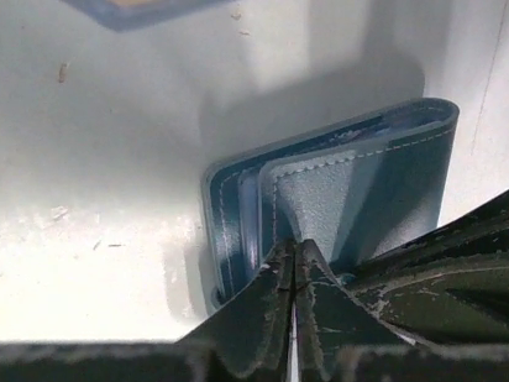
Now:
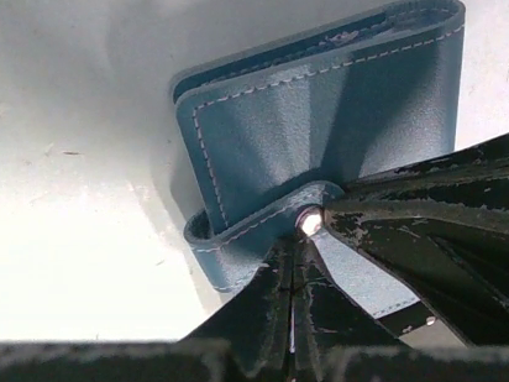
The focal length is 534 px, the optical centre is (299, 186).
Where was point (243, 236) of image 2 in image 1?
hidden
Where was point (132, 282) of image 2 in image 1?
hidden
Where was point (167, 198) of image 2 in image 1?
[195, 276]
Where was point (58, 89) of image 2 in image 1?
[111, 190]
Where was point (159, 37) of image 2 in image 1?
[199, 141]
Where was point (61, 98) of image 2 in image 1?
[112, 197]
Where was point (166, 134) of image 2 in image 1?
[197, 221]
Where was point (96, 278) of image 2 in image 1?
hidden
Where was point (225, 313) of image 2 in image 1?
on the gripper
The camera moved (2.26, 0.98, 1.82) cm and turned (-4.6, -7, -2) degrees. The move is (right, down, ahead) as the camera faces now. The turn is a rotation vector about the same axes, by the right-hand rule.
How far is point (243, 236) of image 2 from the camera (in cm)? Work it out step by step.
Match in image 1: hidden, so can't triangulate
Estimated depth ≈ 14.0 cm
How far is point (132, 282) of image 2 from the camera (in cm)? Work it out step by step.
Match in image 1: hidden, so can't triangulate
Estimated depth ≈ 15.3 cm
